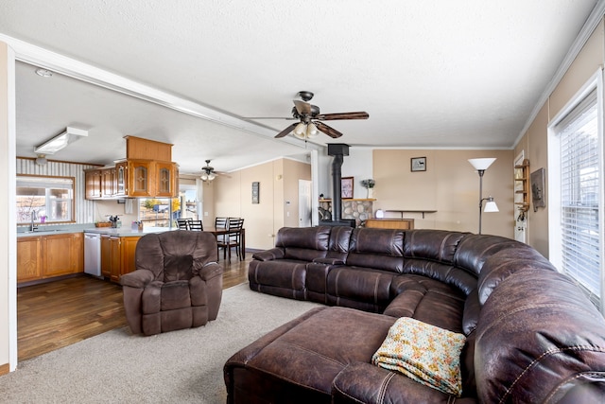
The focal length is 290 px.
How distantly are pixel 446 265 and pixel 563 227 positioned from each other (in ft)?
3.49

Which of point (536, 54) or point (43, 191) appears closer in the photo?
point (536, 54)

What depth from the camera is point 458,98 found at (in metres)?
3.23

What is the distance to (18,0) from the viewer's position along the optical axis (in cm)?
175

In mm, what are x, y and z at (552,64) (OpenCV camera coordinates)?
(2038, -1117, 2385)

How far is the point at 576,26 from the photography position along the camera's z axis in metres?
1.87

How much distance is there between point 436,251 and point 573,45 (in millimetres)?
2123

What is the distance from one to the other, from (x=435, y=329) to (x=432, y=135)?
426 cm

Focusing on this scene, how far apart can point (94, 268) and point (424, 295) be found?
5.32m

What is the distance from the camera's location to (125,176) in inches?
186

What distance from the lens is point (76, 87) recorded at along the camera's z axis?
2.89 m

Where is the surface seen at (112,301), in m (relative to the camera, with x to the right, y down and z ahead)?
(-2.49, 1.31, 3.85)

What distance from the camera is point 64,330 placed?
296 centimetres

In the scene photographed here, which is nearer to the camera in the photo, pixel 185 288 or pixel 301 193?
pixel 185 288

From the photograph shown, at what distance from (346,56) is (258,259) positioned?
2.96 metres

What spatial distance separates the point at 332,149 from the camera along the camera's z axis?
6.08 m

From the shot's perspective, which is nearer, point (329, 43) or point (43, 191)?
point (329, 43)

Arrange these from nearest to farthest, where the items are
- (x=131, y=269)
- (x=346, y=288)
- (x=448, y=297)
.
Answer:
(x=448, y=297) → (x=346, y=288) → (x=131, y=269)

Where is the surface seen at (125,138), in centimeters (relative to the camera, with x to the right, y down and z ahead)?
(-281, -101, 464)

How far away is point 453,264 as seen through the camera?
3.11 meters

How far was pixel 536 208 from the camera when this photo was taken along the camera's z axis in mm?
3271

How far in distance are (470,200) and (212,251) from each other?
5.05 m

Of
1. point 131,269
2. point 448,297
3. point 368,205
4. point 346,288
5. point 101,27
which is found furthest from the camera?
point 368,205
